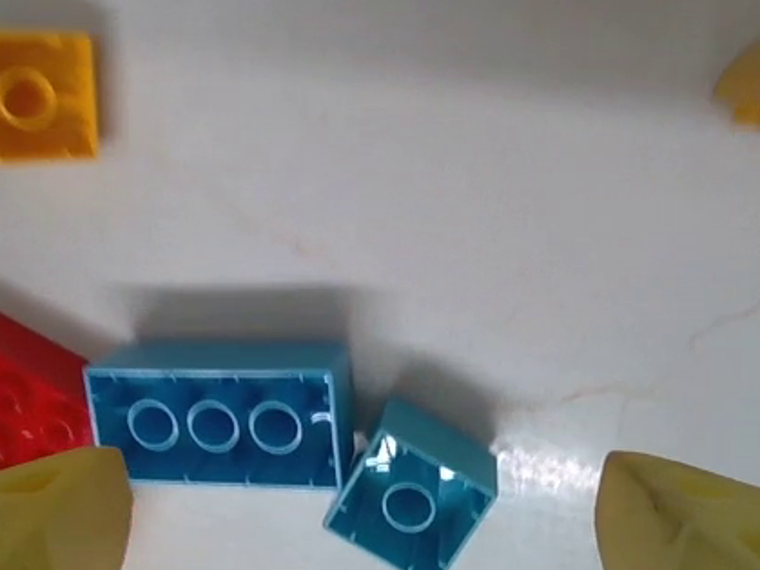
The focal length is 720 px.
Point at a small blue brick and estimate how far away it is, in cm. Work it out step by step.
Pixel: (410, 492)
Endpoints: (380, 557), (454, 428)
Size in pixels = √((454 - 380)² + (557 - 428)²) = 149 px
Real size ≈ 3.6 cm
Depth = focal length · real size / size in pixels = 720 · 3.6 / 149 = 17.4 cm
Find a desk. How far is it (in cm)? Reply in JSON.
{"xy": [503, 158], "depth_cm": 17.2}
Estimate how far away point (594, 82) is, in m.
0.166
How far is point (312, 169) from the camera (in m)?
0.181
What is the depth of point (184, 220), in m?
0.190
